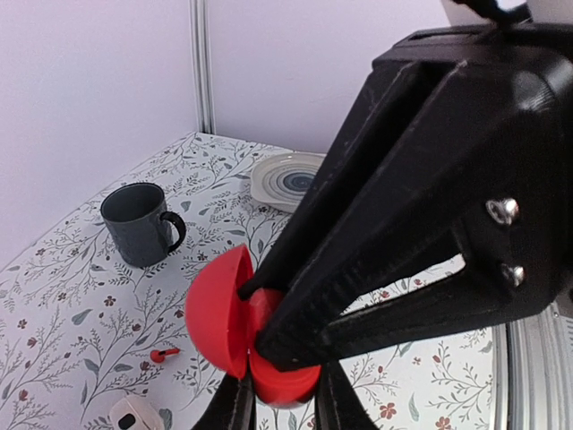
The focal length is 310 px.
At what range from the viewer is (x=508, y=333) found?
312 mm

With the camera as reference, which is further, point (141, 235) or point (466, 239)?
point (141, 235)

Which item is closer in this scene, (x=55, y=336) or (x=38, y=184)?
(x=55, y=336)

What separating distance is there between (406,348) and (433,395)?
0.066 meters

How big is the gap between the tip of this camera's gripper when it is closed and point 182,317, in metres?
0.278

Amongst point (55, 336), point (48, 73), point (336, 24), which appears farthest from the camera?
point (336, 24)

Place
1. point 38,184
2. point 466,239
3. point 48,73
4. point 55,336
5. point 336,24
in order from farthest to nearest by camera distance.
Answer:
point 336,24 → point 38,184 → point 48,73 → point 55,336 → point 466,239

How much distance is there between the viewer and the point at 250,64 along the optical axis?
0.657 metres

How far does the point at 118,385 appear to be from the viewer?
25.4 centimetres

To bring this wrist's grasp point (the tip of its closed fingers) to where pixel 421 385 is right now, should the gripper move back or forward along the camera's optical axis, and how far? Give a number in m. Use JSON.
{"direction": "forward", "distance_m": 0.172}

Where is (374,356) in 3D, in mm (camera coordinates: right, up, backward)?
(99, -158, -299)

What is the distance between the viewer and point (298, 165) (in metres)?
0.600

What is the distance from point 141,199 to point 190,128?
406 millimetres

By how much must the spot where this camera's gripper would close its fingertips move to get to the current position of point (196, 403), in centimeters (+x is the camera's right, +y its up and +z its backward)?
(-8.6, -13.7, -15.7)

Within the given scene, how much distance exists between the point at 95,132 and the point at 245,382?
57.2 centimetres

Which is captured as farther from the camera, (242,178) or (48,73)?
(242,178)

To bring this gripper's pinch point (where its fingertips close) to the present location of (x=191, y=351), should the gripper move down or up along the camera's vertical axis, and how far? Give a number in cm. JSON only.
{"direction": "down", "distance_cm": 10.1}

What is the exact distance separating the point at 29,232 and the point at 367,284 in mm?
569

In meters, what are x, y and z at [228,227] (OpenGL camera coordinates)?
(-0.084, -0.026, -0.464)

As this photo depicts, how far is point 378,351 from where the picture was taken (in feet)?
0.993

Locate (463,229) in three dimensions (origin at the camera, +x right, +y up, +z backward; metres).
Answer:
(0.043, -0.004, -0.065)

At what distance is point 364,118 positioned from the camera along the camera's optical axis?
0.234 feet

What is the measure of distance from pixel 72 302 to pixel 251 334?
0.382 m

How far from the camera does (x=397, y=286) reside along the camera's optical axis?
37.8 centimetres

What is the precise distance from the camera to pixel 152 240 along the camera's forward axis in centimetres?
37.0

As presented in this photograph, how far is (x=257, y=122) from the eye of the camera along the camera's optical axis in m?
0.739

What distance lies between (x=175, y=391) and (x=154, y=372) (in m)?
0.034
